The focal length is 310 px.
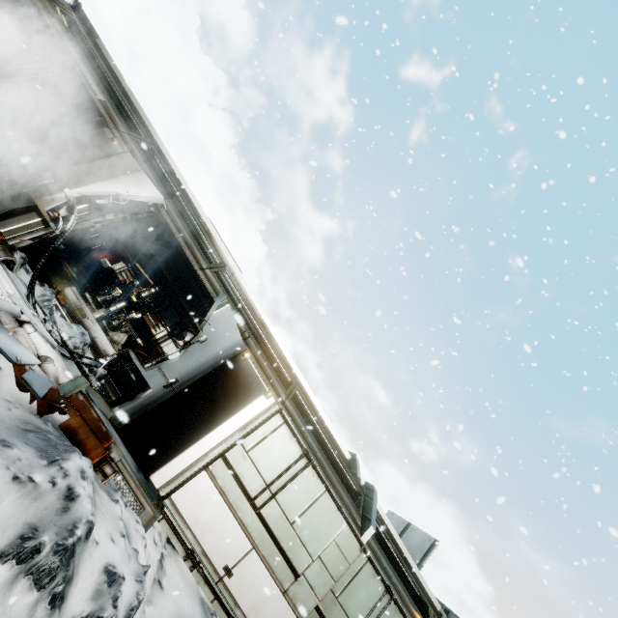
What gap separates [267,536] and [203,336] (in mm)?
4180

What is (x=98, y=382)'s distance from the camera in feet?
19.9

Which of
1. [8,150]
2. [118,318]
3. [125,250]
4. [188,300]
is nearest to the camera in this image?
[8,150]

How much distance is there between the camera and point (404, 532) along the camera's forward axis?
1548 cm

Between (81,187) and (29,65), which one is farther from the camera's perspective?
(29,65)

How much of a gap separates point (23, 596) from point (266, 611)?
5331mm

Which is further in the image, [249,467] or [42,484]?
[249,467]

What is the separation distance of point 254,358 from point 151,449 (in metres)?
2.61

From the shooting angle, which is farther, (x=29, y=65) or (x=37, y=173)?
(x=29, y=65)

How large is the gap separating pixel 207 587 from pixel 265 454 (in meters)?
2.37

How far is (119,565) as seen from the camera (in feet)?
9.65

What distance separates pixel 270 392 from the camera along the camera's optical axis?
6.85m

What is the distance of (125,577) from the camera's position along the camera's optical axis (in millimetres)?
2846

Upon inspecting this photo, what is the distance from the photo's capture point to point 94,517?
2.77 metres

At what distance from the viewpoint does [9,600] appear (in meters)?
2.15

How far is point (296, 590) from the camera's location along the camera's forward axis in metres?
6.15

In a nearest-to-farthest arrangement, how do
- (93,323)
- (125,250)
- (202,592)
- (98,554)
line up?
1. (98,554)
2. (202,592)
3. (93,323)
4. (125,250)

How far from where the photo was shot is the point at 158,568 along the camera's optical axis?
4.73 metres

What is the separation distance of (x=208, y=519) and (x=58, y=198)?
645cm

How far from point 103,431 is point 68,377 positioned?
98cm

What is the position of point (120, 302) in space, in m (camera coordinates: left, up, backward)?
(7.30, 0.24, -11.95)

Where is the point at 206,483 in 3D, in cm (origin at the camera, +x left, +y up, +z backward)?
(196, -332, -589)

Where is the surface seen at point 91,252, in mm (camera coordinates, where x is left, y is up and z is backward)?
(10328, 2679, -14656)
